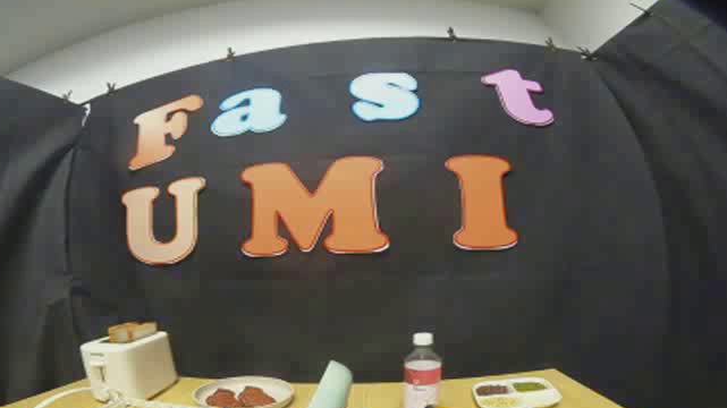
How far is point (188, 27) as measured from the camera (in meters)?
1.22

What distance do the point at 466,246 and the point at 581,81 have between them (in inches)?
27.90

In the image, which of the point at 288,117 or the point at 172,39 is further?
the point at 172,39

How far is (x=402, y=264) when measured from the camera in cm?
80.2

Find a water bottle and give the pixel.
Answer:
(422, 376)

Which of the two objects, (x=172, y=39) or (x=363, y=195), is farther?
(x=172, y=39)

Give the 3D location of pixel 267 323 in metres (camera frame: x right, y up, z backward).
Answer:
(-0.221, -0.311, -0.789)

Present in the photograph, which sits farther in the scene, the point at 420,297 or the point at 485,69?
the point at 485,69

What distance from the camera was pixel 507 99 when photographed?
911mm

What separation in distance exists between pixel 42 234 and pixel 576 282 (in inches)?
57.40

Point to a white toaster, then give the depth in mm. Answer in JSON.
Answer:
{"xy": [132, 364], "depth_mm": 517}

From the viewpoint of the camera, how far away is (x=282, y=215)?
2.826 ft

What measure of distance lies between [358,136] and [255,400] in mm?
712

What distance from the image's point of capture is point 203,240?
86.5 cm

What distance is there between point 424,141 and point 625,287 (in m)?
0.64

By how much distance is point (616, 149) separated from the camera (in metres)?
0.84

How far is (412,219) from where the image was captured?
2.723 feet

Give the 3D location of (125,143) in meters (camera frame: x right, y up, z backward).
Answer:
(-0.724, 0.264, -0.989)

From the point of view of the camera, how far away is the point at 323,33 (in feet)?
3.67
